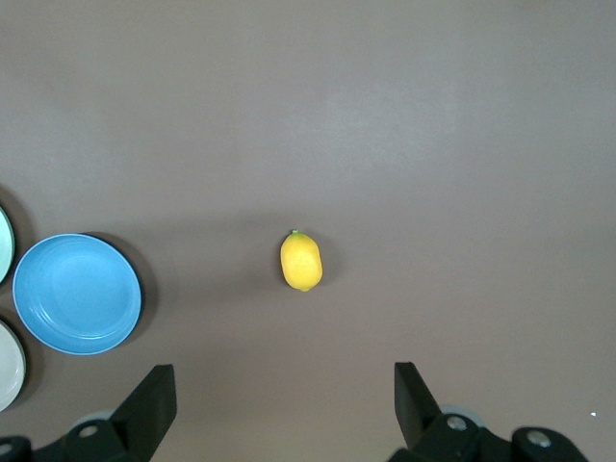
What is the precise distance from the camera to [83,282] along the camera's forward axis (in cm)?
58.9

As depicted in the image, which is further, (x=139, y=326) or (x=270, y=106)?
(x=139, y=326)

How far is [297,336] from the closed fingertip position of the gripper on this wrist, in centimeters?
46.5

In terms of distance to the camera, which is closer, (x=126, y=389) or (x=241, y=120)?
(x=241, y=120)

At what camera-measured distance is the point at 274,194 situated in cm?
57.8

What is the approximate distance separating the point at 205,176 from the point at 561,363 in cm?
66.5

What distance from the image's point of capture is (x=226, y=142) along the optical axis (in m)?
0.566

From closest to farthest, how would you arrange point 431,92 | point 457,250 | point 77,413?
1. point 431,92
2. point 457,250
3. point 77,413

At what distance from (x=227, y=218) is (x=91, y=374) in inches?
14.10

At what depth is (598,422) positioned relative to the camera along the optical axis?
2.107ft

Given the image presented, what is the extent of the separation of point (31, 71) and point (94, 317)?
38.4 cm

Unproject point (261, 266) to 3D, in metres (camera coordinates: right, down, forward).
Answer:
(-0.078, 0.054, 0.596)

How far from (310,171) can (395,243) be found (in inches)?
6.87

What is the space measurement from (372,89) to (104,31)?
1.319 feet

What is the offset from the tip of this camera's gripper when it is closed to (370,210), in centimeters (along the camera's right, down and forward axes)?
(10.4, -9.4, 41.9)

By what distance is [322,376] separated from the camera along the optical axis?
627 mm

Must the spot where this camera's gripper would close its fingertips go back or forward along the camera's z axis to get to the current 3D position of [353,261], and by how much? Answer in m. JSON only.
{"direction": "forward", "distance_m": 0.432}

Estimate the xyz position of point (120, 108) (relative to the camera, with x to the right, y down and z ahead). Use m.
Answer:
(-0.285, -0.187, 0.557)

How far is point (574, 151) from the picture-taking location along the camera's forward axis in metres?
0.570

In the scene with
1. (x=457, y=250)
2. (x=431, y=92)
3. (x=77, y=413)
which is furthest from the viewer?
(x=77, y=413)

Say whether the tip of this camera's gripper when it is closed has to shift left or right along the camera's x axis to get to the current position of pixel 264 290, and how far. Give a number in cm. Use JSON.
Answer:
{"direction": "left", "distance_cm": 6.3}

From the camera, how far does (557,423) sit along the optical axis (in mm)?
643

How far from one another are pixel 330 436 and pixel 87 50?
2.393ft

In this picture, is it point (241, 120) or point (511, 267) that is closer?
point (241, 120)

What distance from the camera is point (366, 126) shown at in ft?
1.847

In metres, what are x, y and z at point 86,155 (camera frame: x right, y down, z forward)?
(-0.344, -0.118, 0.567)

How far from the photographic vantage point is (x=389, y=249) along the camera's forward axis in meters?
0.593
